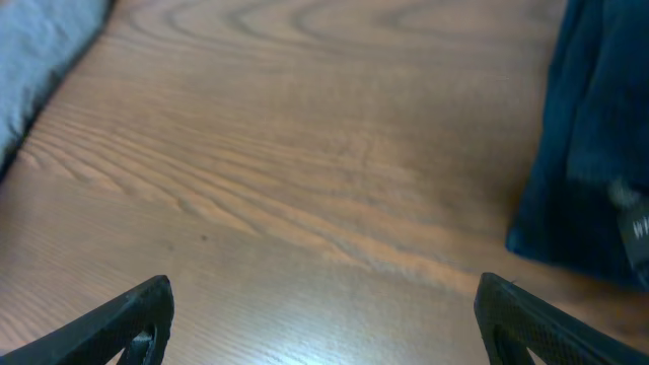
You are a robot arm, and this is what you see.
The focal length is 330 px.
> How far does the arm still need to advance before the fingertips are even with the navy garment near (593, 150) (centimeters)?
About 10.7 centimeters, forward only.
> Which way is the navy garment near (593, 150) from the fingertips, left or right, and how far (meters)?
0.156 meters to the right, approximately.
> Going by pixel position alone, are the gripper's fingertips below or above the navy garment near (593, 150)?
In the frame, the gripper's fingertips are below the navy garment near (593, 150).
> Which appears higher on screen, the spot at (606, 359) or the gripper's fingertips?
The gripper's fingertips are higher in the frame.
